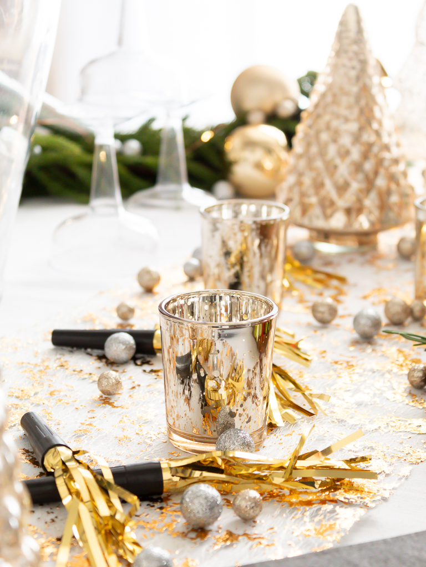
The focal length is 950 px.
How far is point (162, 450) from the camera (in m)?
0.45
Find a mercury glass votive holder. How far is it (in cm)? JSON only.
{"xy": [216, 364], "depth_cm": 43.0}
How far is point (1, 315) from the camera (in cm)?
61.8
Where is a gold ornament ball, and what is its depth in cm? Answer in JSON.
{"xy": [257, 159], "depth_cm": 90.0}
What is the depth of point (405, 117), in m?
0.85
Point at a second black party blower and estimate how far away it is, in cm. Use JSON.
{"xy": [101, 335], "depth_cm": 55.0}
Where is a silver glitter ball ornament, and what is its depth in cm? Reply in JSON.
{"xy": [201, 505], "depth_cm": 39.0}
